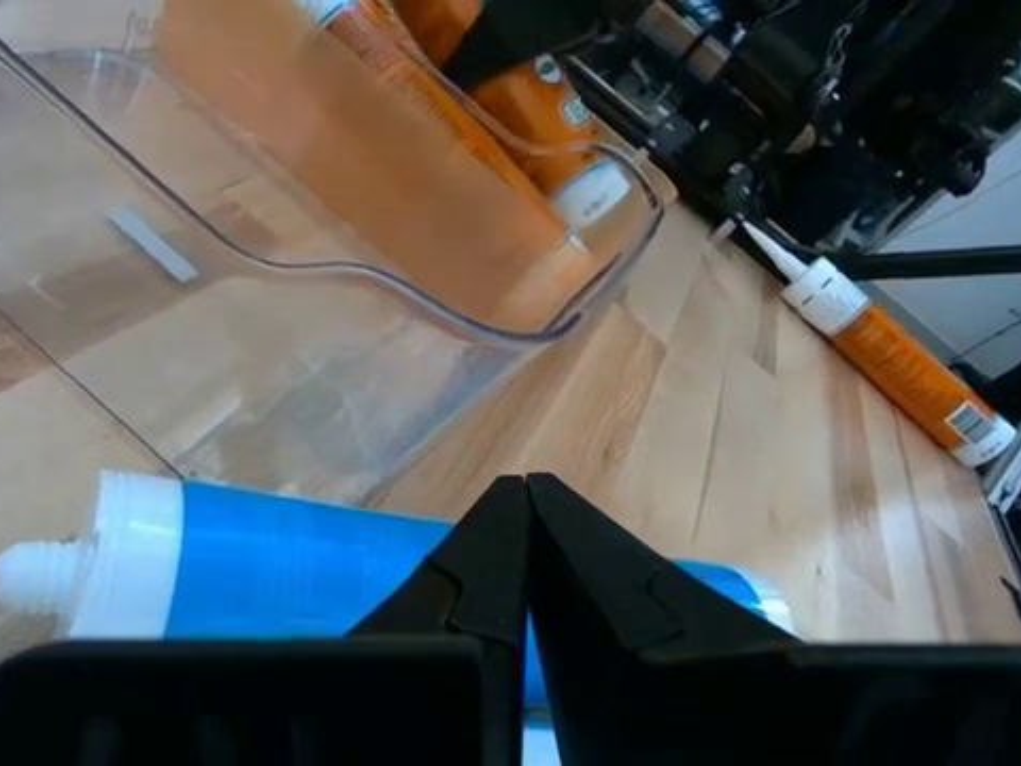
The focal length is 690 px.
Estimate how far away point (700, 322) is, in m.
0.507
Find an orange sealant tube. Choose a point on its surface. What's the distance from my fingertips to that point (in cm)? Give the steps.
Where the fingertips would meet: at (531, 508), depth ≈ 11.0 cm
Orange sealant tube: at (909, 373), depth ≈ 61.5 cm
Forward = object depth - fingertip depth = 61.5 - 11.0 = 50.5 cm
Right of the fingertips ≈ 38.8 cm
Down from the fingertips ≈ -3.2 cm
Total distance = sqrt(forward^2 + right^2 + down^2) = sqrt(50.5^2 + 38.8^2 + (-3.2)^2) = 63.8 cm
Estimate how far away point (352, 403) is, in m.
0.259
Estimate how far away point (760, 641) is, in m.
0.057
